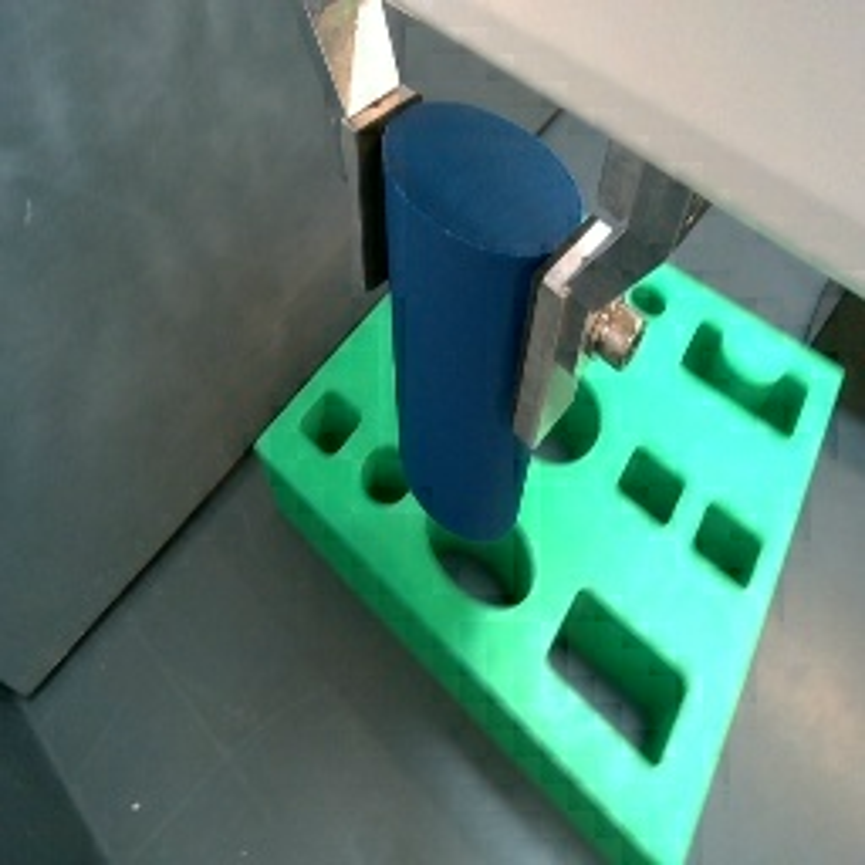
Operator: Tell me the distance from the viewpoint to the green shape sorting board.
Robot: about 24.7 cm
